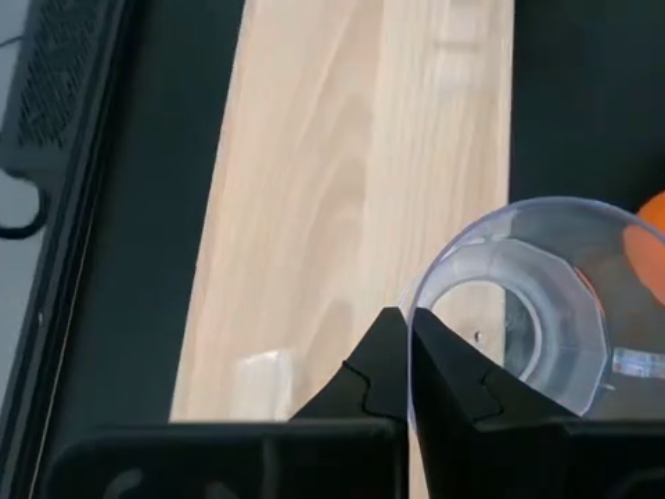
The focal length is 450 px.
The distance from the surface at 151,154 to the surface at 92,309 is 12.4 cm.
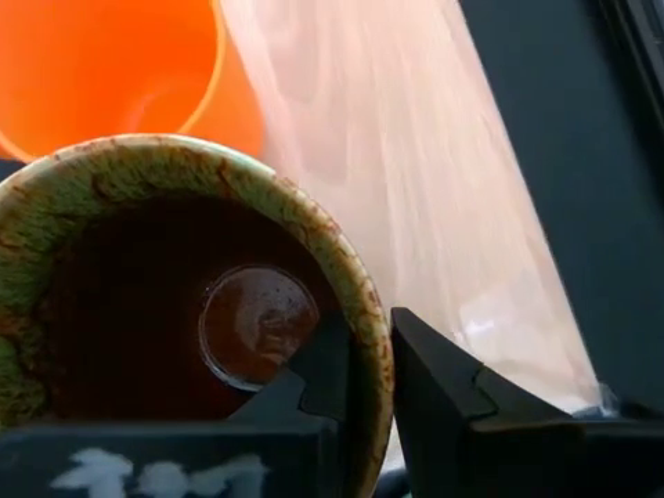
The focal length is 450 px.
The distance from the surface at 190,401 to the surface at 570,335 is 18.2 cm.
